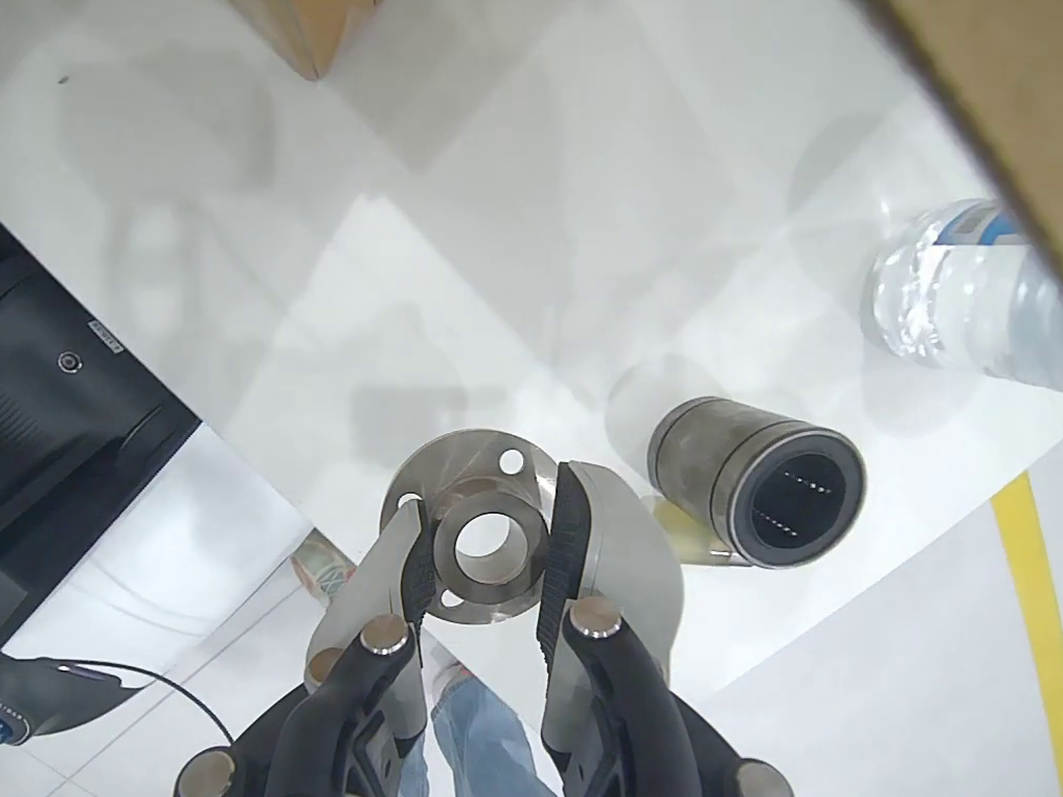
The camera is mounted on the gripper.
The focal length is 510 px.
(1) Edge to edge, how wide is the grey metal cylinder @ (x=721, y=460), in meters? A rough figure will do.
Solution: My estimate is 0.05 m.
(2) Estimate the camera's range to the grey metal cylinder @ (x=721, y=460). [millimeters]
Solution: It's 176 mm away.
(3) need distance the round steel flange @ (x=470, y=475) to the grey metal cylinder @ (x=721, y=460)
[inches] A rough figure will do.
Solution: ~4 in
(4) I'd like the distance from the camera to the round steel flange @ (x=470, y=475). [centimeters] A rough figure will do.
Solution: 12 cm from the camera.
